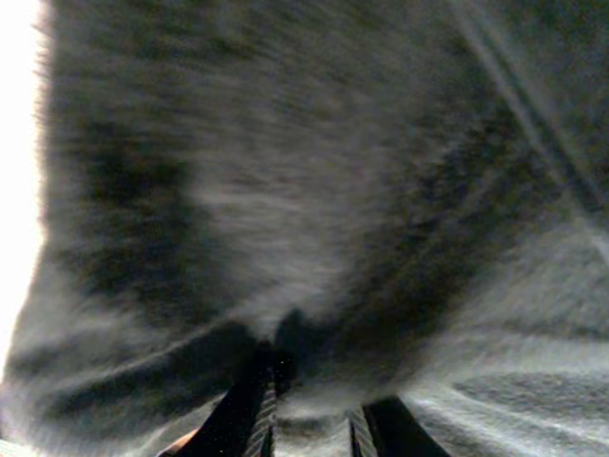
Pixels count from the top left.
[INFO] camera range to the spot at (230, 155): 0.062 meters
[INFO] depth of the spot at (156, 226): 0.078 meters
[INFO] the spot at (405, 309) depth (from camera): 0.076 meters
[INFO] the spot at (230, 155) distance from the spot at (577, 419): 0.088 meters
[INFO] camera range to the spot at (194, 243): 0.079 meters
